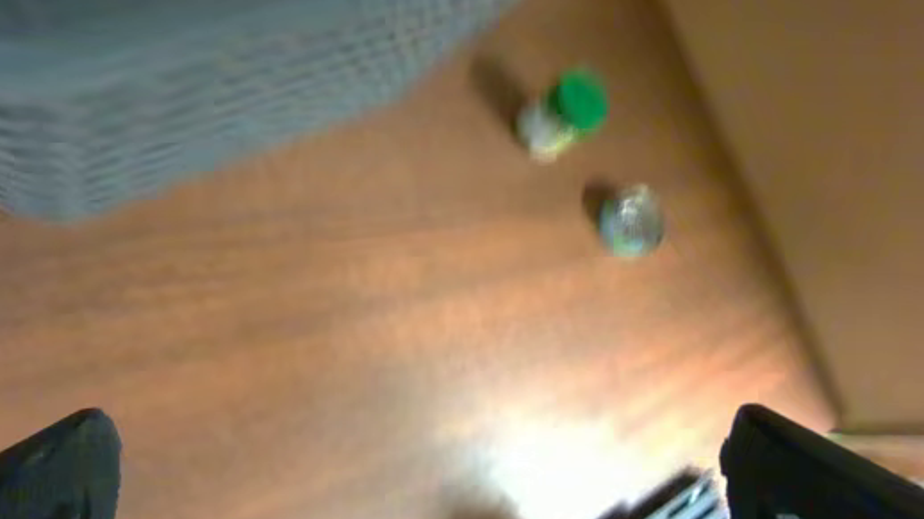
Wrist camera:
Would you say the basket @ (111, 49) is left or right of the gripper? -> left
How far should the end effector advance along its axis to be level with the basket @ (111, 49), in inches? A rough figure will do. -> 5 inches
